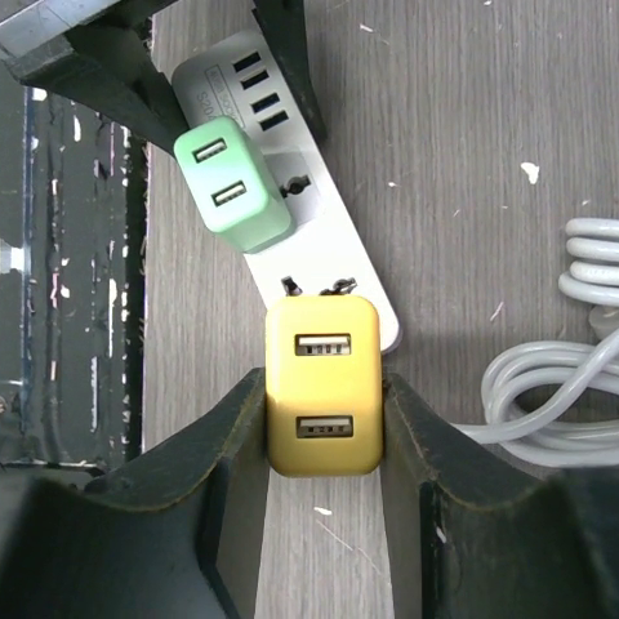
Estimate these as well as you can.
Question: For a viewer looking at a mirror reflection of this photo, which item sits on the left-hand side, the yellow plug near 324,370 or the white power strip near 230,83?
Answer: The yellow plug.

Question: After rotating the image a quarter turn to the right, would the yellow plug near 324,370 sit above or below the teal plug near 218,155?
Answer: Below.

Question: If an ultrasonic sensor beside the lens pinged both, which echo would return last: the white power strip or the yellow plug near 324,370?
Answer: The white power strip.

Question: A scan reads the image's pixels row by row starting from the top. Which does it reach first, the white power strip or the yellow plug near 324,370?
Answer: The white power strip.

